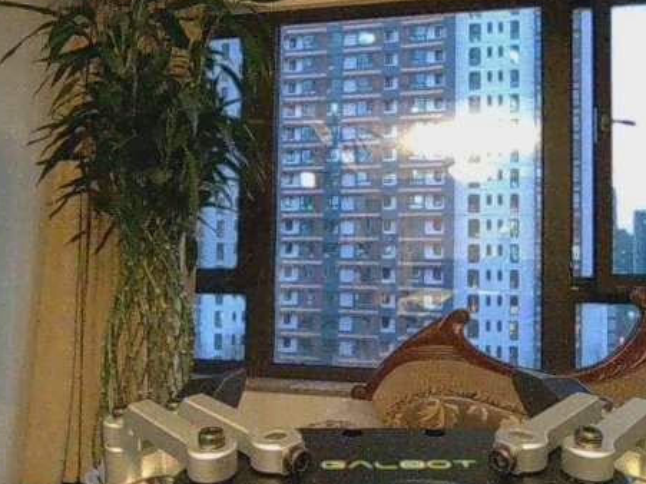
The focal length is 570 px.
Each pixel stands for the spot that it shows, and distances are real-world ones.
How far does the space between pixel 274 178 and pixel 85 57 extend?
906 mm

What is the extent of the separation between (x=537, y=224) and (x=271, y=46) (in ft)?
4.317

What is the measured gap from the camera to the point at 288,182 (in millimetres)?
2378

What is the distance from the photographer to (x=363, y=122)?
232.2 cm

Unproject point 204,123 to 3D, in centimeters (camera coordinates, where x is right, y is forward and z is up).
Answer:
(-35.4, 171.5, 35.4)

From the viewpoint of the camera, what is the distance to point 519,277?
2.163 meters

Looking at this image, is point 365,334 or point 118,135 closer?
point 118,135

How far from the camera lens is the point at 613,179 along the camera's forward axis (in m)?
2.042

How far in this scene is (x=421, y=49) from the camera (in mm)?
2274

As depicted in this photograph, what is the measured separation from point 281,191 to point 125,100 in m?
0.849

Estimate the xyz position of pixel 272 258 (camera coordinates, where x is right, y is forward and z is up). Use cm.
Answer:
(-20.8, 237.4, -6.8)

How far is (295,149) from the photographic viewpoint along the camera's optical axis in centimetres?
237.7

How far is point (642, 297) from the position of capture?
151.2 cm

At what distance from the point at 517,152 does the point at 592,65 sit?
16.03 inches

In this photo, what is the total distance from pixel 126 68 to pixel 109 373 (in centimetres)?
91.0

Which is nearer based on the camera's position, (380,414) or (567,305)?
(380,414)

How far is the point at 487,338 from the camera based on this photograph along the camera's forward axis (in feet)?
7.153

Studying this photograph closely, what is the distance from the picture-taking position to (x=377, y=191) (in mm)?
2300

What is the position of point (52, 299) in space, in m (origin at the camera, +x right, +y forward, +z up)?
(-0.995, 2.122, -0.214)

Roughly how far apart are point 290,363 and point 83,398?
2.575 feet

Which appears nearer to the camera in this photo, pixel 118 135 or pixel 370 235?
pixel 118 135
